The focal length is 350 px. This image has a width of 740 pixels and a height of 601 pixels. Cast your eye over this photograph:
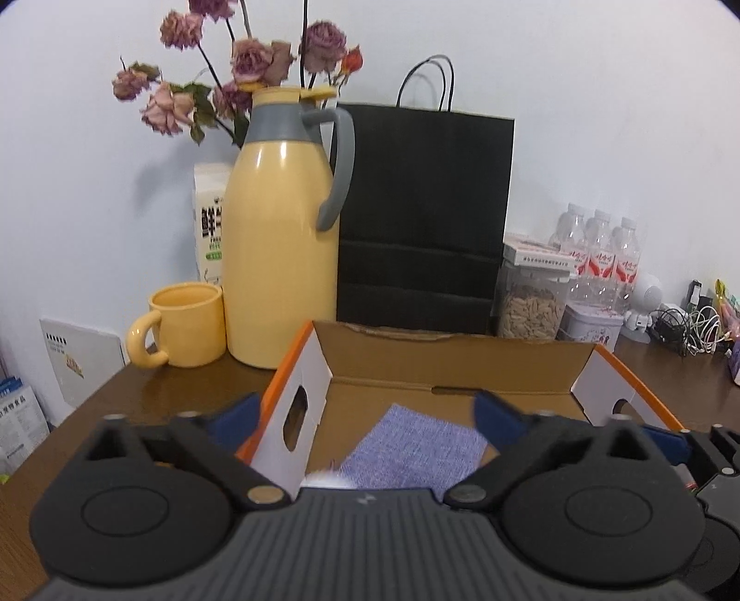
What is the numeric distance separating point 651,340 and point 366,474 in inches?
25.65

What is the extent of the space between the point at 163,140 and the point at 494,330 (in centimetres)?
71.3

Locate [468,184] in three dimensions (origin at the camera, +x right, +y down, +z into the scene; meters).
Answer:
(0.135, -0.169, 0.432)

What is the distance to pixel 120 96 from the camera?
1.149 ft

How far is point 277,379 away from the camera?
23.7 cm

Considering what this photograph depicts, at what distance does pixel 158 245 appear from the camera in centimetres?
62.1

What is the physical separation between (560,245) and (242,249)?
49.7 cm

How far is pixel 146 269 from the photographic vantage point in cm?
64.2

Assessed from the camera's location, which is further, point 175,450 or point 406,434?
point 406,434

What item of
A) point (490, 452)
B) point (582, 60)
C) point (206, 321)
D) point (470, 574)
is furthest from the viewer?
point (582, 60)

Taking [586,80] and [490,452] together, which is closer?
[490,452]

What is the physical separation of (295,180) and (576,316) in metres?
0.445

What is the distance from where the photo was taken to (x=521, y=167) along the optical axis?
51.6 centimetres

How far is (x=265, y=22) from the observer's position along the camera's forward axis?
45.2 cm

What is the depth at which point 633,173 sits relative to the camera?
48.5 cm

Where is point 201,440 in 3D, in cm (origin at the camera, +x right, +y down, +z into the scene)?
(-4.3, 3.4, 7.7)

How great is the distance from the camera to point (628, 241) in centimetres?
49.9

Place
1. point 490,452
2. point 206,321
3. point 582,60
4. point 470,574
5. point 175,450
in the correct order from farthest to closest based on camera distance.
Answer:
point 582,60 > point 206,321 > point 490,452 > point 175,450 > point 470,574

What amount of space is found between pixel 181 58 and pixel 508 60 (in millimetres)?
625

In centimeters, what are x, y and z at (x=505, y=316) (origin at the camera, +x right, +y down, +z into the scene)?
(20.3, 1.0, 48.3)

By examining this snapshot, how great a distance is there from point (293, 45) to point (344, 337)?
52.3cm

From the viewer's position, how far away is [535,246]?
1.487ft

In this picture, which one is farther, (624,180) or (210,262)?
(624,180)
